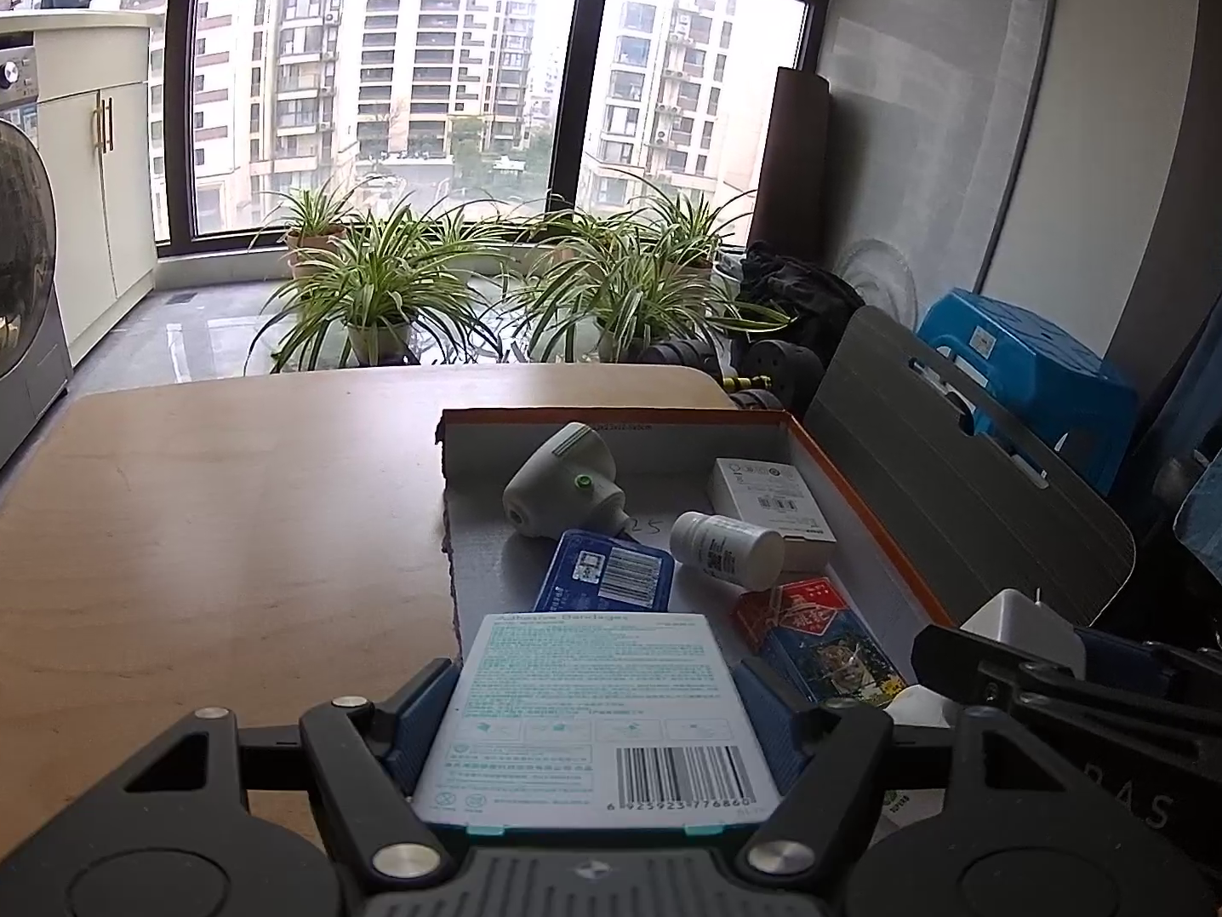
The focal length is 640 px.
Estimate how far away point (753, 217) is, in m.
1.600
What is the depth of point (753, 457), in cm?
41.7
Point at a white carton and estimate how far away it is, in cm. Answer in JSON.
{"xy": [771, 499], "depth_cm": 36.9}
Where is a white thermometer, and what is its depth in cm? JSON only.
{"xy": [558, 482], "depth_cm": 32.6}
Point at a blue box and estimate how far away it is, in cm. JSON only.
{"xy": [605, 571], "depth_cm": 29.4}
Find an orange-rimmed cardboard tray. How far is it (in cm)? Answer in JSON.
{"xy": [858, 513], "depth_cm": 34.8}
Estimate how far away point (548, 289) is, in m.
1.176
